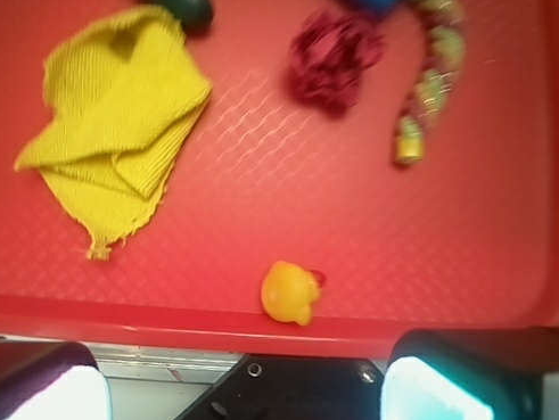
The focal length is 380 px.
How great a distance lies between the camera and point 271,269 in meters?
0.21

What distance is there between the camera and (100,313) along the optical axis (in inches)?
7.63

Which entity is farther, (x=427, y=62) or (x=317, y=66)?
(x=427, y=62)

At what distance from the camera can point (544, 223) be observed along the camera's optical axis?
24.0cm

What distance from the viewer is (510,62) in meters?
0.24

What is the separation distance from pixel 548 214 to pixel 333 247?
0.454 feet

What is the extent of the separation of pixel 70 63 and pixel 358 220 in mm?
176

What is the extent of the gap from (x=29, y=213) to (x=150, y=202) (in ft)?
0.24

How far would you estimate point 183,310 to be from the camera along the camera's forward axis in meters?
0.21

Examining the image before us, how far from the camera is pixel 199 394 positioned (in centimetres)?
20.6

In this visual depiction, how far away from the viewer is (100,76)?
191 mm

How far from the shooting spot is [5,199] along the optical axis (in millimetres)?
196

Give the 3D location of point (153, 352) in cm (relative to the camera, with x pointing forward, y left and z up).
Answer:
(20.1, 7.1, -8.0)

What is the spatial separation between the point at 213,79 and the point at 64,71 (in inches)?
3.16

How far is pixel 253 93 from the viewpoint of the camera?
0.22 m

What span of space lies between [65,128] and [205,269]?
0.11 m

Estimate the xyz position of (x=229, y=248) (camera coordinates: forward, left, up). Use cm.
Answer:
(21.2, 2.8, -2.2)

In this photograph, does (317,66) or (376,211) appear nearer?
(317,66)

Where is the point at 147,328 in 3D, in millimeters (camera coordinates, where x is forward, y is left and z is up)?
(191, 70, -63)

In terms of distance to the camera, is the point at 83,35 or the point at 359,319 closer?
the point at 83,35
